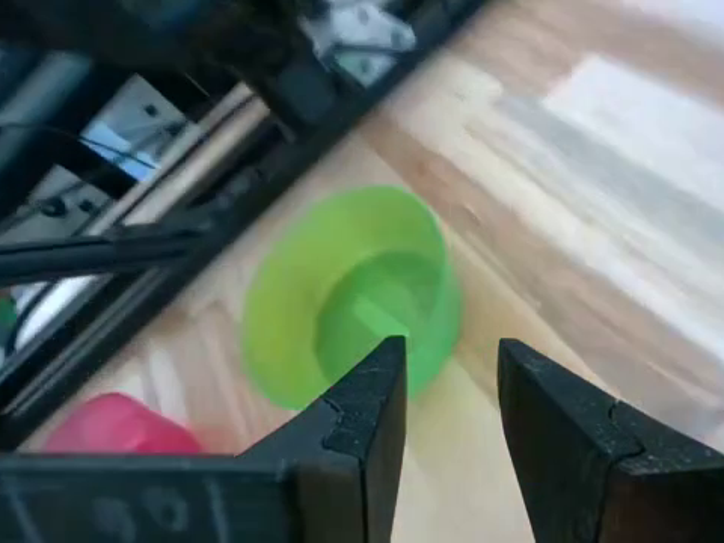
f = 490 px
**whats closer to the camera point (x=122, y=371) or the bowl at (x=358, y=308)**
the bowl at (x=358, y=308)

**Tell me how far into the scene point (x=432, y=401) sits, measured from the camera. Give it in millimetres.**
approx. 232 millimetres

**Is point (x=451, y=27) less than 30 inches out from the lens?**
yes

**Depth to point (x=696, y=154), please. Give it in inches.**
approx. 8.4 inches

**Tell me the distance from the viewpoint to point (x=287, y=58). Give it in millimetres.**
approx. 329 millimetres

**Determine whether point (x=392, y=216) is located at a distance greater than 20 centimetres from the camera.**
yes

